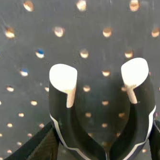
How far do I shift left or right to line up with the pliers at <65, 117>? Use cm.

Left by 1.8 centimetres.

